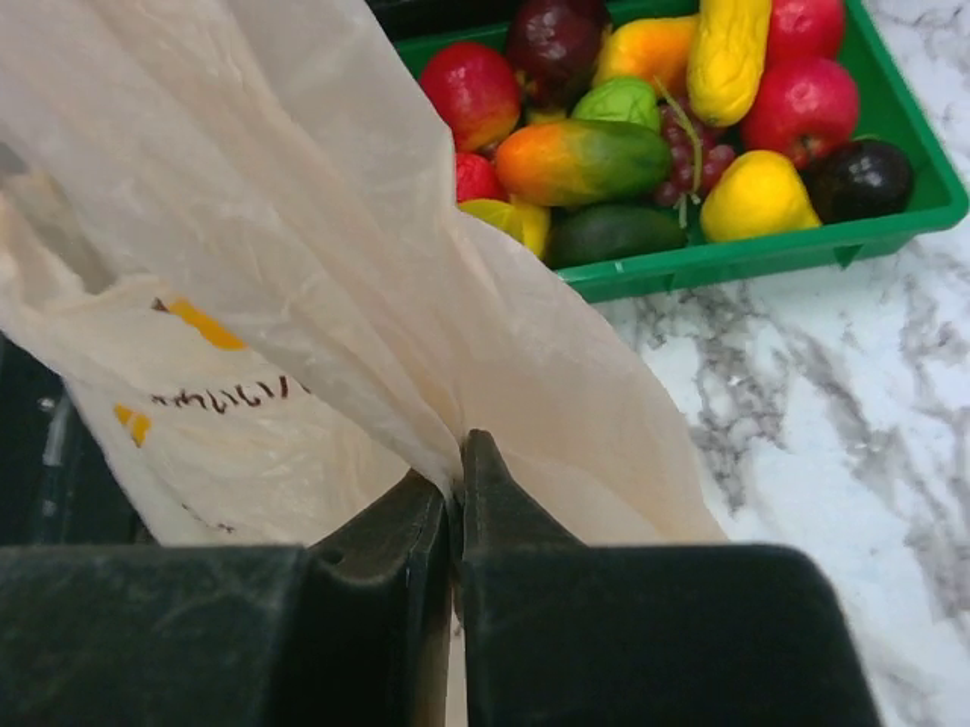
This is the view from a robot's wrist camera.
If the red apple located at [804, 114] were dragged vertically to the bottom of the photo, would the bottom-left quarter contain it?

No.

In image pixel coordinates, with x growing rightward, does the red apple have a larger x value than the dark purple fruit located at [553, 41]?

Yes.

